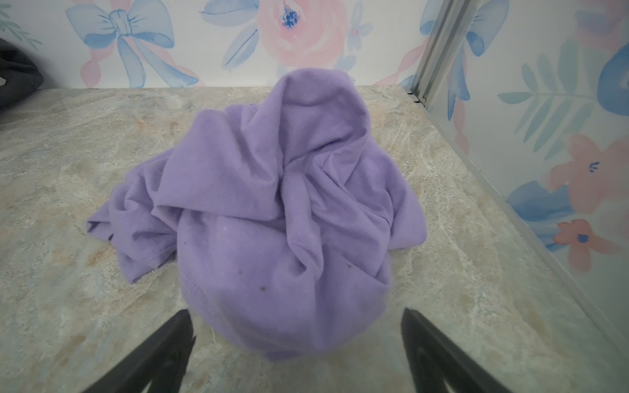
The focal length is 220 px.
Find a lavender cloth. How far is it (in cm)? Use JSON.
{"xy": [272, 203], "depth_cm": 13.6}
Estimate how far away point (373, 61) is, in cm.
39.8
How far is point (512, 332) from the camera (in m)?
0.15
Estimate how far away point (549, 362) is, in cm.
14.5
